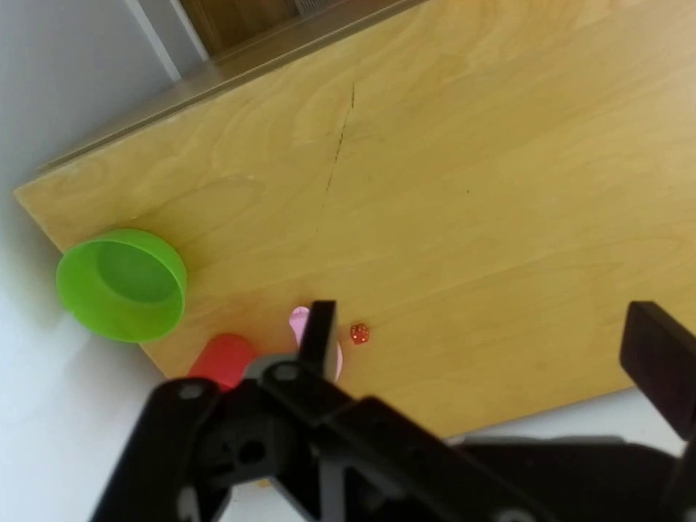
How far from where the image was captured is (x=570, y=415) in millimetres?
646

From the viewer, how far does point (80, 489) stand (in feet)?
1.818

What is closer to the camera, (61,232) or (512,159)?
(512,159)

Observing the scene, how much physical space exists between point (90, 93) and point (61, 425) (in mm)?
446

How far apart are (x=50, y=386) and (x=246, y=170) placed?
29.7 cm

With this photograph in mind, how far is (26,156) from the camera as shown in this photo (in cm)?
60.4

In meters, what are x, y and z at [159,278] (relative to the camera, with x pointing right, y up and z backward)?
(-0.195, -0.019, -0.566)

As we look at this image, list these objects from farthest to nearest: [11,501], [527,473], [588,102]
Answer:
1. [11,501]
2. [588,102]
3. [527,473]

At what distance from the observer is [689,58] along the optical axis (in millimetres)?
422

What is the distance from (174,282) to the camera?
1.859ft

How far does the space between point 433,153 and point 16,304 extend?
1.410ft

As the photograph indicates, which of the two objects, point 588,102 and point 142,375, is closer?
point 588,102

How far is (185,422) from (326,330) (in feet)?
0.149

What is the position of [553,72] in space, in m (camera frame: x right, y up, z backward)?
(0.171, 0.157, -0.435)

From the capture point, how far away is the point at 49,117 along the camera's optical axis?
66.0 cm

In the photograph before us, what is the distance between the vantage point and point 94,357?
613mm

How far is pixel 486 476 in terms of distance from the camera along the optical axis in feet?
0.246

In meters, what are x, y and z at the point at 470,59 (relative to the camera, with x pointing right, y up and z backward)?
(0.101, 0.166, -0.434)

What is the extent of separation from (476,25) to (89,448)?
55.9 centimetres

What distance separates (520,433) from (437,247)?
11.66 inches

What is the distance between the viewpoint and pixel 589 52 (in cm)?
42.5

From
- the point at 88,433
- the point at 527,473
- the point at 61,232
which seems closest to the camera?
the point at 527,473
